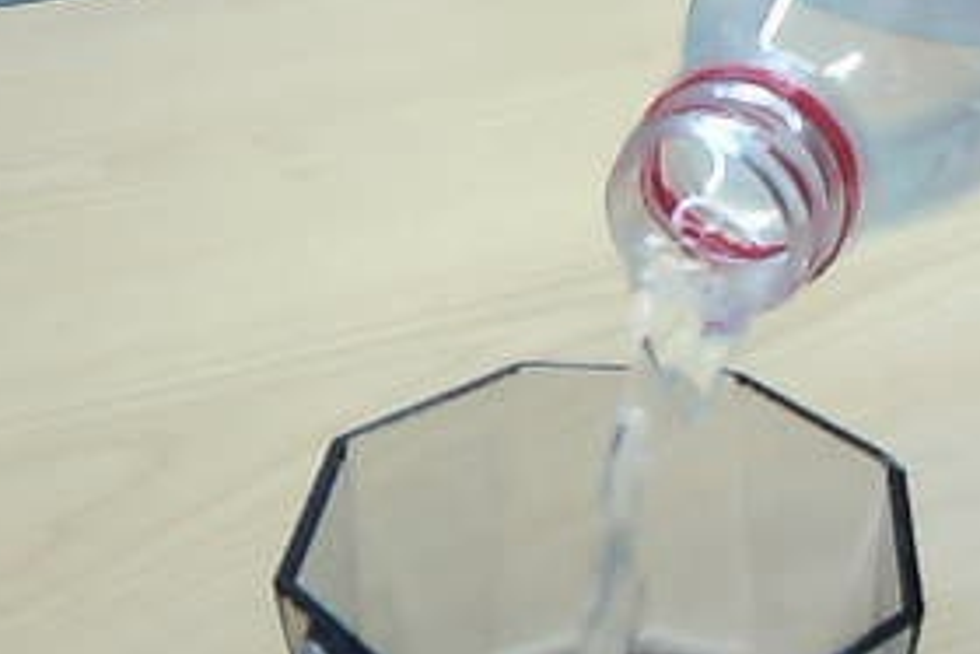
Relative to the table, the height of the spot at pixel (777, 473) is 9cm.
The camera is 22cm above the table.
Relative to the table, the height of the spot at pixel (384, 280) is 0cm.
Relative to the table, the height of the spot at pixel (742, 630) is 6cm.
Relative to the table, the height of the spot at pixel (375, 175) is 0cm.
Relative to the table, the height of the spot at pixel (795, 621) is 7cm.
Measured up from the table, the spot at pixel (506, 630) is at 6cm.
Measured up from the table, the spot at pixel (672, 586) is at 7cm.
